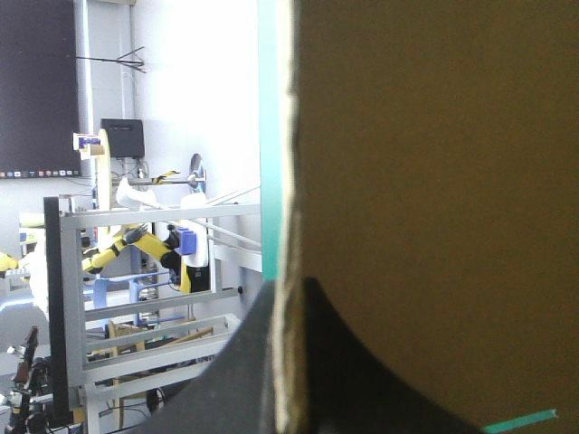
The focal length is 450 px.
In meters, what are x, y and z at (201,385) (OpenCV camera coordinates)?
(-0.013, 0.030, 0.071)

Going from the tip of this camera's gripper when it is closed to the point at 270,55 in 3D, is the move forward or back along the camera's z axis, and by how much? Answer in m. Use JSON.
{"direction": "forward", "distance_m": 0.437}

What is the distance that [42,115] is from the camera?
4.430 metres

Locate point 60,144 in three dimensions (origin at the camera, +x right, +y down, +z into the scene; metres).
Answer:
(-2.256, -0.506, 4.518)

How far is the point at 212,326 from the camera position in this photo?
8.735 ft

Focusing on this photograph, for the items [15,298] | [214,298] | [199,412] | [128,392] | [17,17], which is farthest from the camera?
[17,17]

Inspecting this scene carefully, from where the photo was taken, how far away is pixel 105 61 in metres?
4.660

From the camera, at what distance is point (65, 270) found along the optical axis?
1575 millimetres

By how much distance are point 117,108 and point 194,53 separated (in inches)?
66.43

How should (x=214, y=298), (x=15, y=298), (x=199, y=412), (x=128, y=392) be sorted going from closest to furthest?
(x=199, y=412) < (x=128, y=392) < (x=214, y=298) < (x=15, y=298)

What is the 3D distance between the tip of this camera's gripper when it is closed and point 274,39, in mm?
478

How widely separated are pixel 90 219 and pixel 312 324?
175.8 centimetres

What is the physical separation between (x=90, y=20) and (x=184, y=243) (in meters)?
3.160

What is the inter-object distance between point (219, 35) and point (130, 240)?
1.538 m

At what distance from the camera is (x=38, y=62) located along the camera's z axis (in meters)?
4.400

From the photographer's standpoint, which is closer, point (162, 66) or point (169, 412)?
point (169, 412)

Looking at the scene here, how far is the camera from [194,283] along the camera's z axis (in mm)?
2901

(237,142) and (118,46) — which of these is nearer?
(237,142)

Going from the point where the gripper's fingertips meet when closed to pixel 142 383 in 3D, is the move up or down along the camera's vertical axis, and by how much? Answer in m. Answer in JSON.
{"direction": "down", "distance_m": 0.736}

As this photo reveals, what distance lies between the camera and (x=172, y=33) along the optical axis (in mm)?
3891

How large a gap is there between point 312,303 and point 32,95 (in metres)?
5.038

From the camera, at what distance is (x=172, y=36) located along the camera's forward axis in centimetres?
389.2

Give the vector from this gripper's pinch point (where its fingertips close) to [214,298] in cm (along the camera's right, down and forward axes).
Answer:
(-43.1, 60.2, 259.7)

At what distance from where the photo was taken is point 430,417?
0.060m

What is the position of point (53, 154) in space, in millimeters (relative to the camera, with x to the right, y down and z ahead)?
(-2306, -404, 4494)

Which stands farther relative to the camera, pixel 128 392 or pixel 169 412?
pixel 128 392

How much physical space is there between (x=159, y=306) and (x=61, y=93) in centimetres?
290.1
